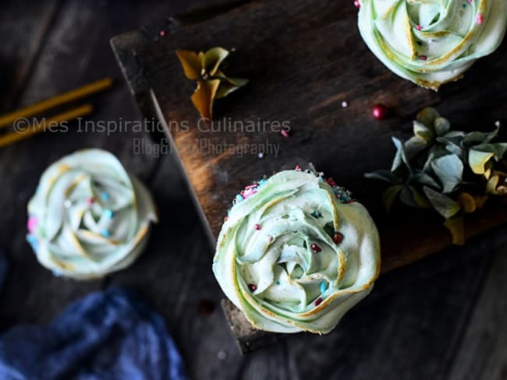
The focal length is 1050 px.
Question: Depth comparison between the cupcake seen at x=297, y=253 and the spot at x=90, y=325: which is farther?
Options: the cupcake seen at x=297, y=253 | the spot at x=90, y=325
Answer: the spot at x=90, y=325

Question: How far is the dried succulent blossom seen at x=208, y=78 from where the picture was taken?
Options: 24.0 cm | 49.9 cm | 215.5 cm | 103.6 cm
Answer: 49.9 cm

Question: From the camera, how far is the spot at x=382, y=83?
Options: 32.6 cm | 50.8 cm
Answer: 50.8 cm

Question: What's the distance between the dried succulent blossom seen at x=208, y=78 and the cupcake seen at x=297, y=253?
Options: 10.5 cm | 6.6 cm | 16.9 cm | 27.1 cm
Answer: 10.5 cm

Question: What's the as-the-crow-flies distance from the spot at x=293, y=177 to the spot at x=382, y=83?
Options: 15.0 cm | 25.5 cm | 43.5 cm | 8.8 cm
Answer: 8.8 cm

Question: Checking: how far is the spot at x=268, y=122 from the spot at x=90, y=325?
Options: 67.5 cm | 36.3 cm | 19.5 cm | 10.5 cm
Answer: 19.5 cm

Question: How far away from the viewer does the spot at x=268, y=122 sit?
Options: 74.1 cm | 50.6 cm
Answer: 50.6 cm

